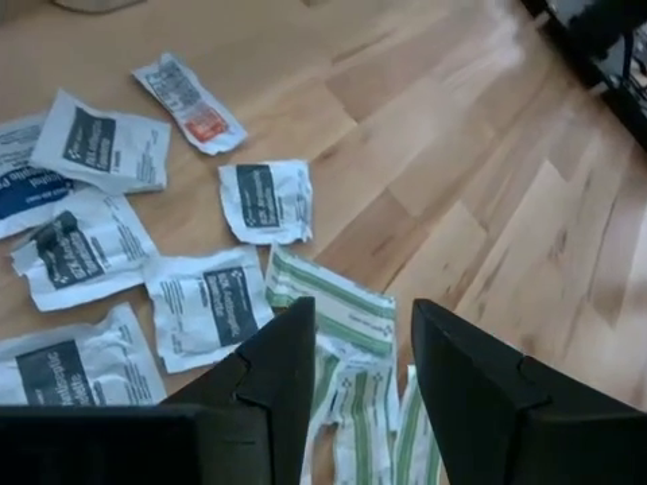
Input: Suppose the image is cut down the middle and the two halves trade places. Would the small white sachet near (80, 364) then sit in the right-hand half? Return JSON.
Output: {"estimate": "yes"}
Input: Suppose someone pokes the blue-marked alcohol pad sachet near (7, 190) so it slides left in the picture; does it go away from the centre or toward the centre of the frame? Return JSON.
Output: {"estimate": "away from the centre"}
Input: If this image were split down the middle into two tiles, which tile would lack the small white sachet near (80, 364), left or right? Return JSON.
Output: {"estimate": "right"}
